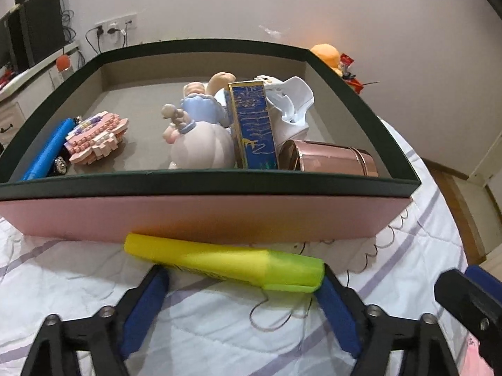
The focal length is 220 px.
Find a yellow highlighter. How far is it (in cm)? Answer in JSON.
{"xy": [222, 262], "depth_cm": 9.8}
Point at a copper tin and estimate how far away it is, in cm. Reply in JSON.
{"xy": [334, 159], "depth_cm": 10.4}
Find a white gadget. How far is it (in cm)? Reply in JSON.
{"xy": [292, 101], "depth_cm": 14.2}
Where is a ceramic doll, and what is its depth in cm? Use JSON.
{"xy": [194, 133], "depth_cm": 11.1}
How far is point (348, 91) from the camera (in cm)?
15.1
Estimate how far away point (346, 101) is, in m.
0.155
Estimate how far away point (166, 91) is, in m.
0.217
